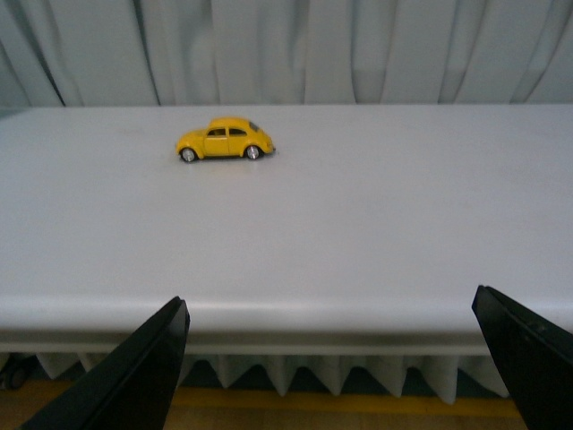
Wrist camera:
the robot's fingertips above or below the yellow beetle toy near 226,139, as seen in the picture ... Below
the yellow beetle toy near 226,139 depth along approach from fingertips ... 0.369 m
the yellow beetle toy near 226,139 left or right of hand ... Left
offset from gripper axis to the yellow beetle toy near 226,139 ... 0.087 m to the left and 0.070 m down
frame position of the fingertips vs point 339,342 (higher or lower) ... Higher
